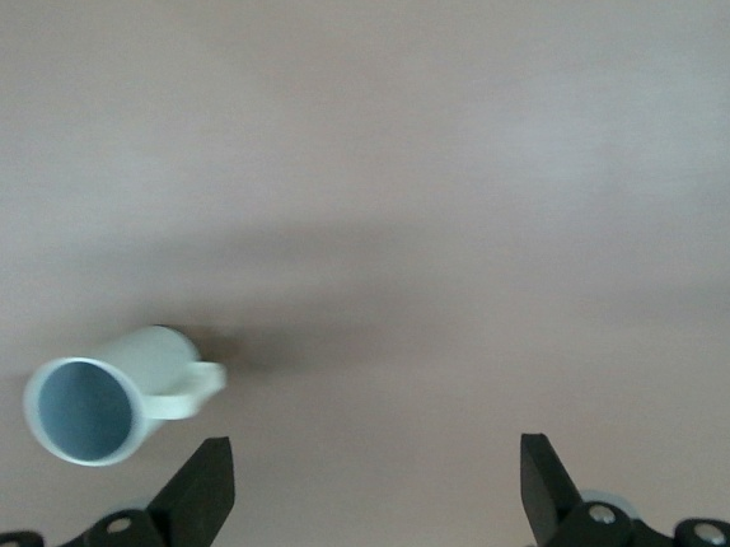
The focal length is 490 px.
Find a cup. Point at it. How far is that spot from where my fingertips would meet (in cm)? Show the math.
Where the fingertips would meet: pixel (377, 444), depth ≈ 16.4 cm
Cup: pixel (94, 406), depth ≈ 39.1 cm
Forward = object depth − fingertip depth = 39.1 − 16.4 = 22.7 cm
Right of the fingertips ≈ -24.2 cm
Down from the fingertips ≈ 5.3 cm
Straight-line distance = √(forward² + right² + down²) = √(22.7² + (-24.2)² + 5.3²) = 33.6 cm
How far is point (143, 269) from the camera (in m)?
0.424
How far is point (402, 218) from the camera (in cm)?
40.6
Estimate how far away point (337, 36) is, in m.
0.385
